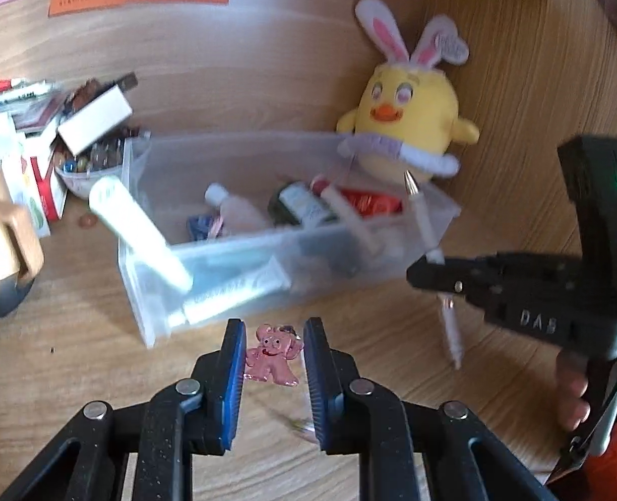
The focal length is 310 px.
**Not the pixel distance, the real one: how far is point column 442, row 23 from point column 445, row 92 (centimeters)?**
Looks like 13.4cm.

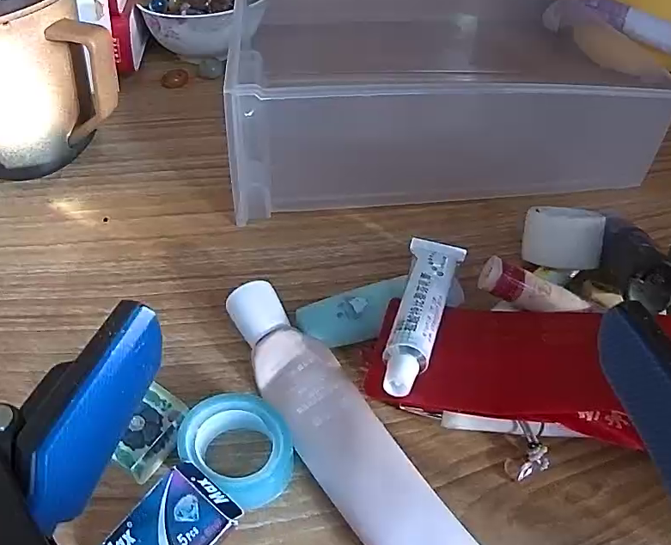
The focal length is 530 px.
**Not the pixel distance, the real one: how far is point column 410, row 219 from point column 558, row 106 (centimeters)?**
Looks like 9.6cm.

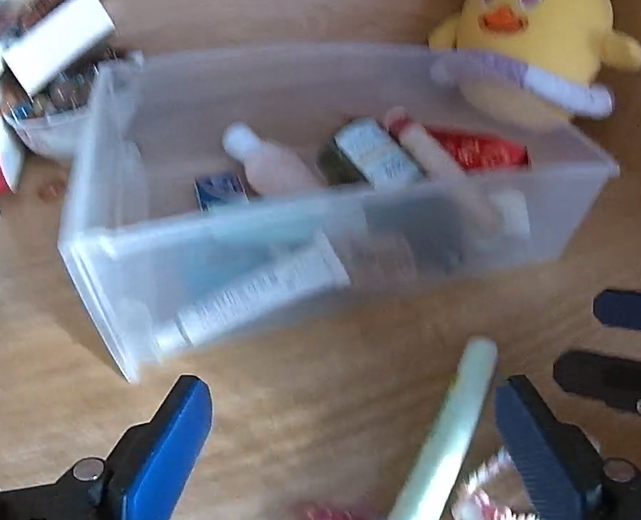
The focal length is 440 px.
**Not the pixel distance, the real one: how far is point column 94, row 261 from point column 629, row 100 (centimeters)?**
Looks like 44.7cm.

